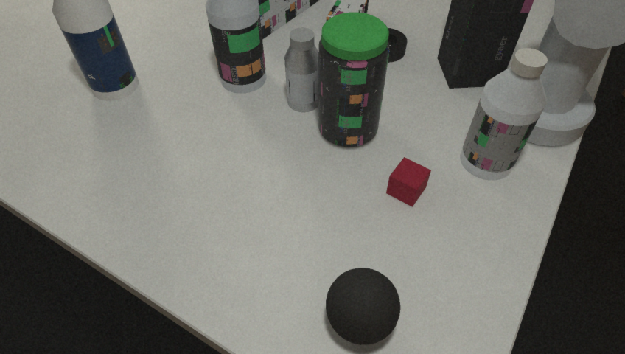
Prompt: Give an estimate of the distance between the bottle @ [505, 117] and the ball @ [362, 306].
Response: 9.7 in.

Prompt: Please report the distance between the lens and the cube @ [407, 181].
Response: 19.6 in.

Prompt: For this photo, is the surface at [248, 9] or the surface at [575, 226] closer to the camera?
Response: The surface at [248, 9].

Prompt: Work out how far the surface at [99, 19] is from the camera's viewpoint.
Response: 21.7 in.

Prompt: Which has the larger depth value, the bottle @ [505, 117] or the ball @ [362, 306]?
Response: The bottle.

